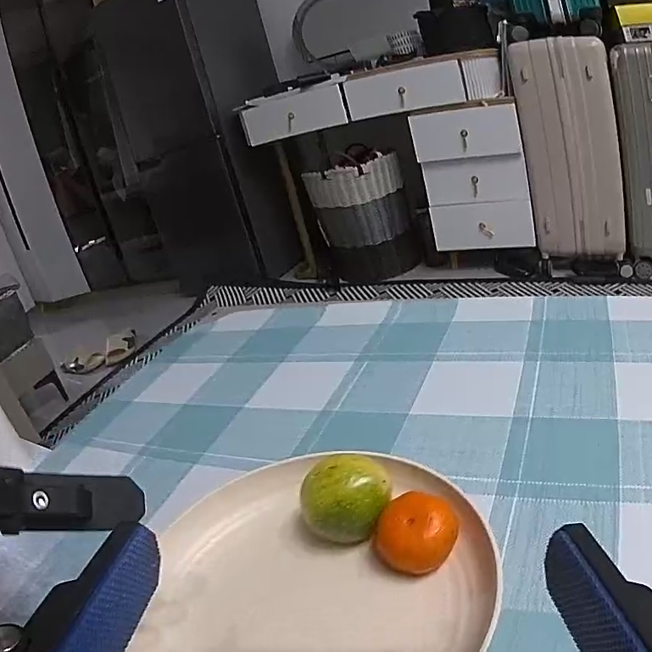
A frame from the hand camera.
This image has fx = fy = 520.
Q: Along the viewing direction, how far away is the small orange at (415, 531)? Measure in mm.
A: 243
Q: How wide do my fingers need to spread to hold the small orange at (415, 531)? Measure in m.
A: 0.039
